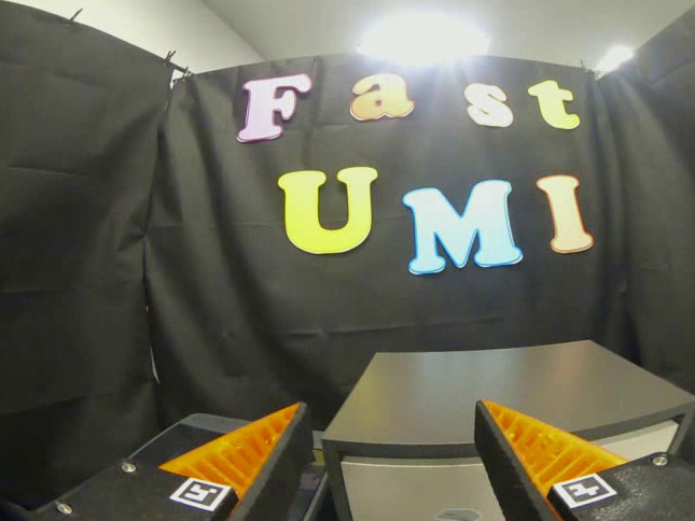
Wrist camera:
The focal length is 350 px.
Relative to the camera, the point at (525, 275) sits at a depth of 98 centimetres.
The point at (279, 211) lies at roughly 115 centimetres from the camera.
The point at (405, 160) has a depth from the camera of 112 centimetres.
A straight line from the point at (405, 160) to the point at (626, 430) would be 108 centimetres long.
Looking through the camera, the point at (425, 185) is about 109 centimetres away.
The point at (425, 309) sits 105 centimetres from the camera.
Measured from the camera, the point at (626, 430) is 20 centimetres away.
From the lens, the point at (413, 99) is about 116 centimetres away.
